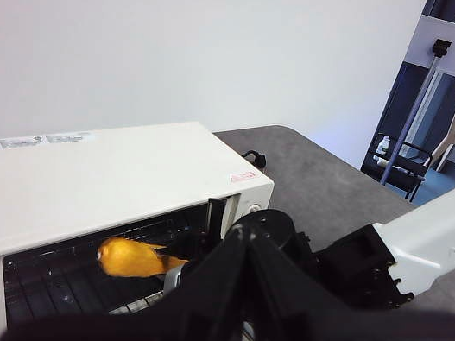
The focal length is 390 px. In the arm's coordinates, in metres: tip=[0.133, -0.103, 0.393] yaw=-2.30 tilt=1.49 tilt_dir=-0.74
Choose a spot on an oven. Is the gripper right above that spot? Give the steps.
Oven: at (93, 166)
Where the gripper would land: below the image
Error right in the image ≈ -0.157 m
Error up in the image ≈ 0.335 m
Image right, in the arm's axes = (cos(yaw), sin(yaw)) = (cos(-2.30), sin(-2.30)) = (-0.666, -0.746)
Image up, in the arm's axes = (-sin(yaw), cos(yaw)) = (0.746, -0.666)
Move = error right × image right + error up × image up = -0.157 × (-0.666, -0.746) + 0.335 × (0.746, -0.666) = (0.354, -0.106) m
New position = tip + move = (0.133, -0.103) + (0.354, -0.106) = (0.487, -0.209) m
Length of the move = √(0.354² + (-0.106)²) = 0.370 m
Lined up (within 0.02 m)? 0.370 ≥ 0.02, so no
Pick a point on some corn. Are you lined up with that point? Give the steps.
Corn: at (132, 256)
Where the gripper would land: below the image
Error right in the image ≈ -0.077 m
Error up in the image ≈ 0.233 m
Image right, in the arm's axes = (cos(yaw), sin(yaw)) = (cos(-2.30), sin(-2.30)) = (-0.666, -0.746)
Image up, in the arm's axes = (-sin(yaw), cos(yaw)) = (0.746, -0.666)
Move = error right × image right + error up × image up = -0.077 × (-0.666, -0.746) + 0.233 × (0.746, -0.666) = (0.225, -0.098) m
New position = tip + move = (0.133, -0.103) + (0.225, -0.098) = (0.358, -0.201) m
Length of the move = √(0.225² + (-0.098)²) = 0.245 m
Lined up (within 0.02 m)? 0.245 ≥ 0.02, so no
